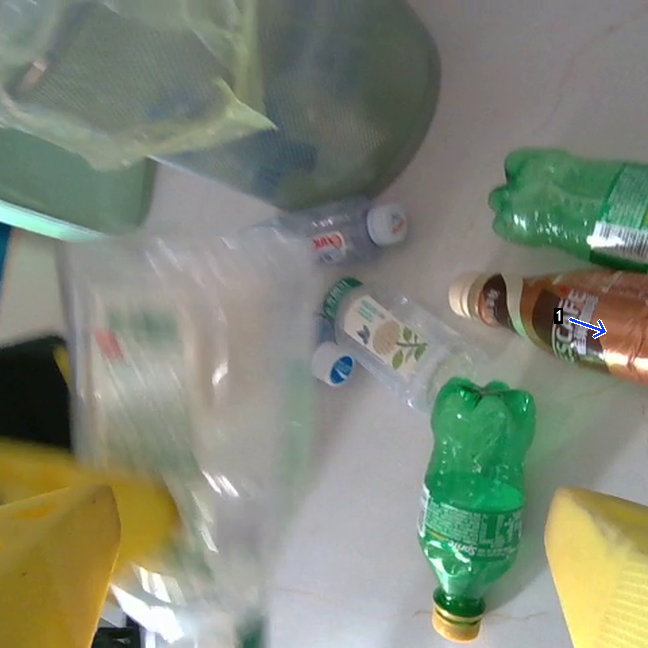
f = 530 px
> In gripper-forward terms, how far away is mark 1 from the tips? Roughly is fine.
About 177 millimetres
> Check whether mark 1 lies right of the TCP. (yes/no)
Yes
